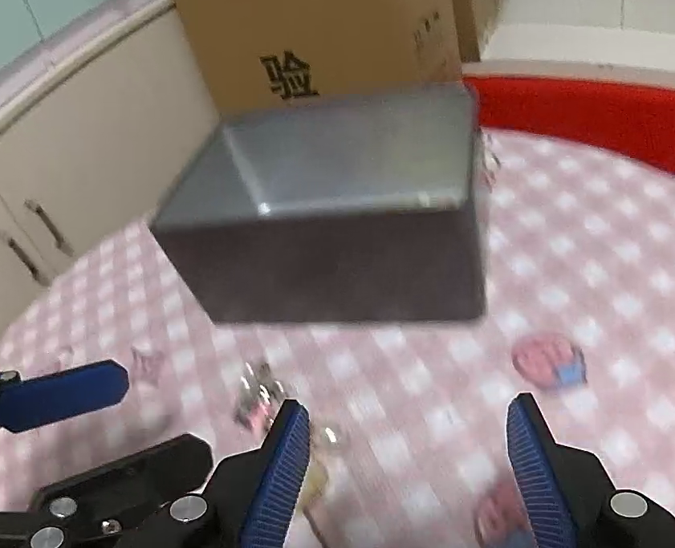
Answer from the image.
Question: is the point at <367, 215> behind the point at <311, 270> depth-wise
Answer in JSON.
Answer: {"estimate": false}

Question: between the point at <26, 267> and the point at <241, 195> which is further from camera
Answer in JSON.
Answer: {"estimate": "point at <26, 267>"}

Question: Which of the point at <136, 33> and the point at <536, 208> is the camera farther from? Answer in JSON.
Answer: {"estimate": "point at <136, 33>"}

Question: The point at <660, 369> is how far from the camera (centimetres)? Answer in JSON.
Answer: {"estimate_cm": 16.7}

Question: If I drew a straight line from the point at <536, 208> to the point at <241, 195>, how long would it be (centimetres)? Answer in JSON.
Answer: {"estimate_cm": 17.0}

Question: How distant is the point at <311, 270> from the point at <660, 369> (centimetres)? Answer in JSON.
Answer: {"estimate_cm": 15.2}

